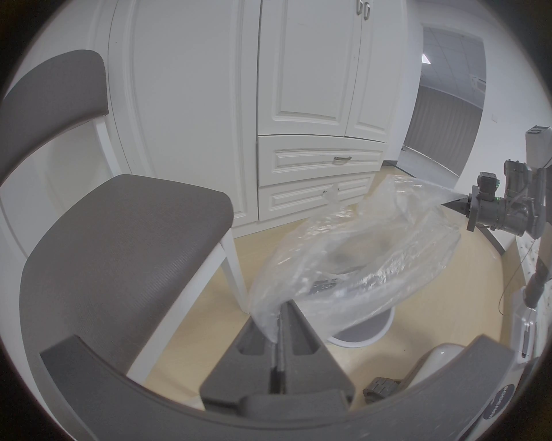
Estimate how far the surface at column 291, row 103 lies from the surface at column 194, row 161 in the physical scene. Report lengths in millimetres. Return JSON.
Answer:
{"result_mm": 352}
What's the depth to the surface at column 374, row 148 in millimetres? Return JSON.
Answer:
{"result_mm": 663}
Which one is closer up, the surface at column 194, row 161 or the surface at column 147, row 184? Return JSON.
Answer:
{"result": "surface at column 147, row 184"}
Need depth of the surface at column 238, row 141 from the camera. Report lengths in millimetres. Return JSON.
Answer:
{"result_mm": 412}
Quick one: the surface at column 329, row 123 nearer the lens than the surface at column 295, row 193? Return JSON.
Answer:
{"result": true}
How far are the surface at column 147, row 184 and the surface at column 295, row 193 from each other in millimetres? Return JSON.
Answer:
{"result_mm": 554}
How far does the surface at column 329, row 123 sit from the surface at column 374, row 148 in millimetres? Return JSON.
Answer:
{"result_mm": 372}
